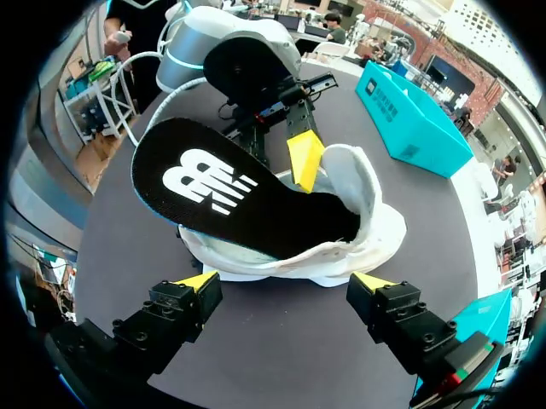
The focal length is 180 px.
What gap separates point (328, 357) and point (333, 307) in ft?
0.248

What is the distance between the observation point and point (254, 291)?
20.2 centimetres

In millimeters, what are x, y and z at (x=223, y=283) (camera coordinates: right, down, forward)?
(-76, 91, 199)

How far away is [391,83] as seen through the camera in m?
0.326

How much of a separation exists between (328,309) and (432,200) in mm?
379

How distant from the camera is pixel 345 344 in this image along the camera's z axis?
184 millimetres

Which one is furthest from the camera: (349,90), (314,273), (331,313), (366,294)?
(349,90)

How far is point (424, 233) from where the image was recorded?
0.289m

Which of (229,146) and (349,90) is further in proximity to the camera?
(349,90)

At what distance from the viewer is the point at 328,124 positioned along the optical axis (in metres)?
0.374

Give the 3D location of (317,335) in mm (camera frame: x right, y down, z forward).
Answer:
(41, 162, 187)

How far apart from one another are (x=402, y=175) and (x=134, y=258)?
53.9cm

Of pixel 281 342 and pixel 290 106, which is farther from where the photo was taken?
pixel 281 342

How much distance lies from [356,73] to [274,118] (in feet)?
13.134

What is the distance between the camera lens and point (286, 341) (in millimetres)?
179

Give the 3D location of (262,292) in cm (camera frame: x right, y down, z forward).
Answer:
(-2.9, 10.2, 20.3)

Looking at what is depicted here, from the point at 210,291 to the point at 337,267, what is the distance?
133 mm

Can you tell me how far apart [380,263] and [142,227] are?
0.338m

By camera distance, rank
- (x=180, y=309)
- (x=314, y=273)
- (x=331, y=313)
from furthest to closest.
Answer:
(x=331, y=313) > (x=314, y=273) > (x=180, y=309)

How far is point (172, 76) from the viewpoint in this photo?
7.31 inches

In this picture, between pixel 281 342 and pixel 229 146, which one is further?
pixel 281 342

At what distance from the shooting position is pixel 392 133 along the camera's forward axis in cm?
35.5

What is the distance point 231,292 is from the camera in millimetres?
196
